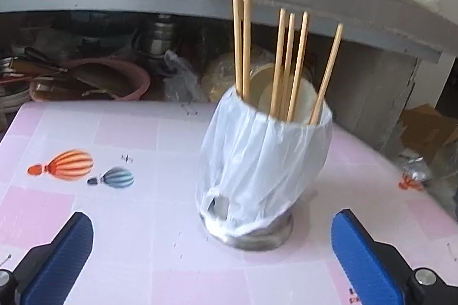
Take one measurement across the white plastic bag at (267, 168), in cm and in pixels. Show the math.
Real size ~ 12.0 cm
Opposite edges: (200, 156), (315, 177)
Size in the image = sqrt((315 - 200)**2 + (177 - 156)**2) = 117 px
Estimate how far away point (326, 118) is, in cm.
28.3
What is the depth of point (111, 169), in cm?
40.4
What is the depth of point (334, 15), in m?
0.435
